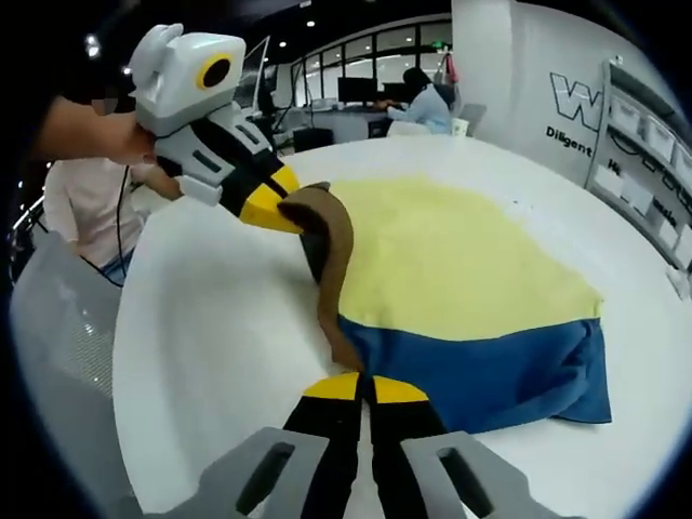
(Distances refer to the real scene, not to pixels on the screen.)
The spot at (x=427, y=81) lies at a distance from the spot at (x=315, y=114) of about 5 feet.
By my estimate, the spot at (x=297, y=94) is 16 feet from the camera.
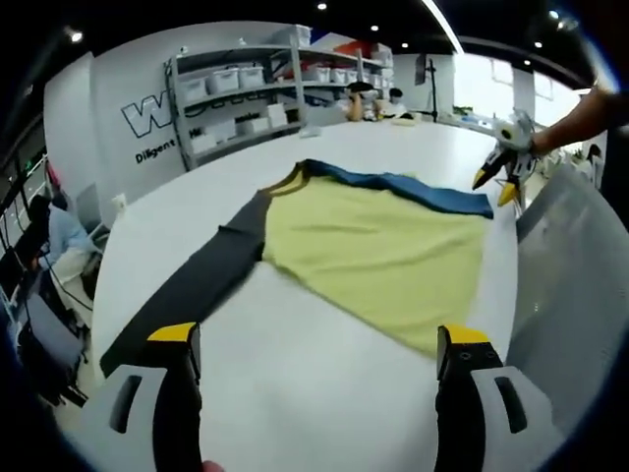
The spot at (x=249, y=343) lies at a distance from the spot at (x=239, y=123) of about 9 feet.
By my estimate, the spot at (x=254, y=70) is 6 feet from the camera.
